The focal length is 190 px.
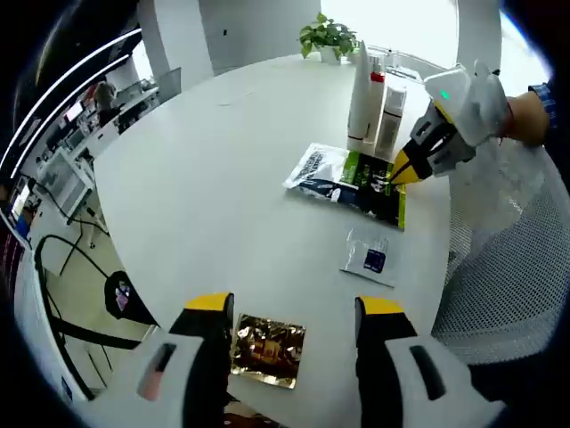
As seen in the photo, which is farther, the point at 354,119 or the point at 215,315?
the point at 354,119

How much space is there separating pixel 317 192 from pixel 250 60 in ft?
11.533

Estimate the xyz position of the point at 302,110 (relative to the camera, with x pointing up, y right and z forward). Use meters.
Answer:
(0.244, 0.032, 0.394)

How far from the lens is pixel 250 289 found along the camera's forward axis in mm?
173

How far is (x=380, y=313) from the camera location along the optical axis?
3.19 inches

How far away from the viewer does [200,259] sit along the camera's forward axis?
7.65 inches

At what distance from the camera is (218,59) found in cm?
255.4

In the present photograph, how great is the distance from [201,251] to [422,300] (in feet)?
0.828

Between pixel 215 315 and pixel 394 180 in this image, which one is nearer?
pixel 215 315

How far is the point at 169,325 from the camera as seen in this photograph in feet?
0.488

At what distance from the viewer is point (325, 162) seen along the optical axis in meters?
0.264

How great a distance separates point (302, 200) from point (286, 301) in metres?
0.122

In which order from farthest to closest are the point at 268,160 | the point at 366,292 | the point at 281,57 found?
1. the point at 281,57
2. the point at 268,160
3. the point at 366,292

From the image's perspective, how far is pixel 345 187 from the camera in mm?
235

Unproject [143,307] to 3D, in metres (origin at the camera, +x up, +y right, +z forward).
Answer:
(-0.117, -0.182, 0.163)

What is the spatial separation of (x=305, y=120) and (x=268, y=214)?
243 mm

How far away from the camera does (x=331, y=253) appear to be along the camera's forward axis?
0.189 metres

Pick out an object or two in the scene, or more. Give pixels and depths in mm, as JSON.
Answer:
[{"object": "round white table", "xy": [205, 169], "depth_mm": 288}]
